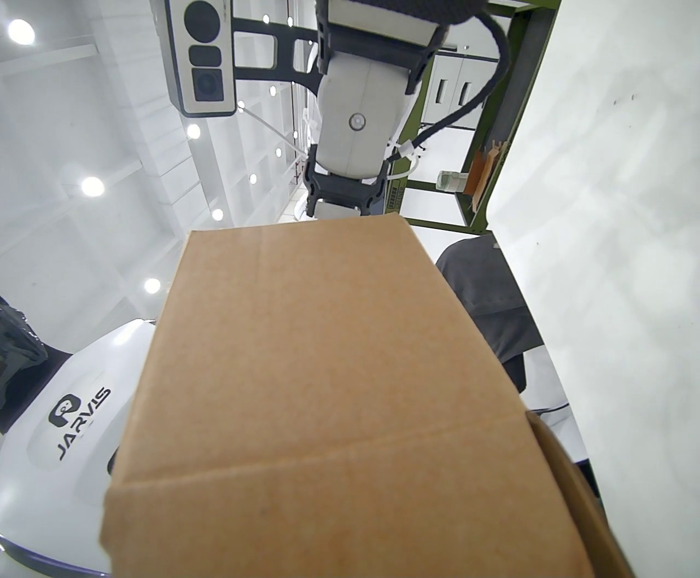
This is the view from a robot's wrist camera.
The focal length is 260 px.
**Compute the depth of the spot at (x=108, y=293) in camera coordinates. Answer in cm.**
369.9

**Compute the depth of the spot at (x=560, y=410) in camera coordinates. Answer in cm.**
54.9

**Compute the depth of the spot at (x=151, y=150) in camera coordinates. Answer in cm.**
377.5

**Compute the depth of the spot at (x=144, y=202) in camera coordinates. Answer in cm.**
402.6

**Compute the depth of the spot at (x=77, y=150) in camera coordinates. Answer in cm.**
311.9

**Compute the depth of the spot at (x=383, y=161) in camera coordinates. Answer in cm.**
14.2

